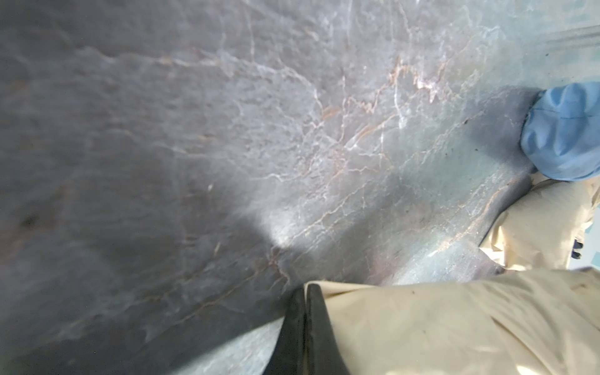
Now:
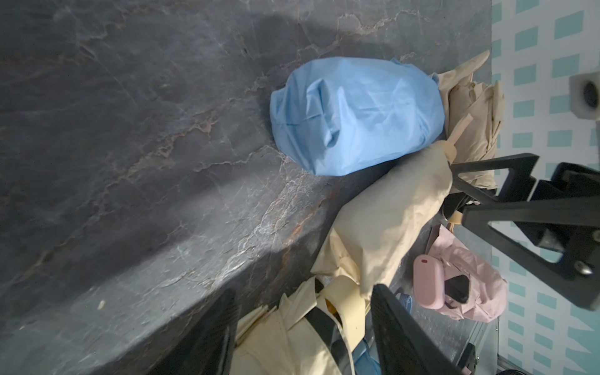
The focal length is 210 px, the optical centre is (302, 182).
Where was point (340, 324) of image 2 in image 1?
moved
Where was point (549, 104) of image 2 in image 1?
out of view
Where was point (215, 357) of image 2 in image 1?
on the gripper
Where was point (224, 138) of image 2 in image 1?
[517, 103]
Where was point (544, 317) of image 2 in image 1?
out of view
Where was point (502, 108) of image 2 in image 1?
out of view
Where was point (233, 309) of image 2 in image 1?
on the gripper
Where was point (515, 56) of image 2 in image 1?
out of view
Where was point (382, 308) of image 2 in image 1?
on the gripper
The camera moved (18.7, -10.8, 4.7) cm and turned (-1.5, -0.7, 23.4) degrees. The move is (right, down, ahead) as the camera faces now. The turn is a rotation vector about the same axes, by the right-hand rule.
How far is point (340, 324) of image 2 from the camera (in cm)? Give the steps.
In image 1: it moved, so can't triangulate
Depth ≈ 12.9 cm
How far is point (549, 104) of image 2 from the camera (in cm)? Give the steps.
In image 1: out of view, so can't triangulate
Depth ≈ 39.2 cm
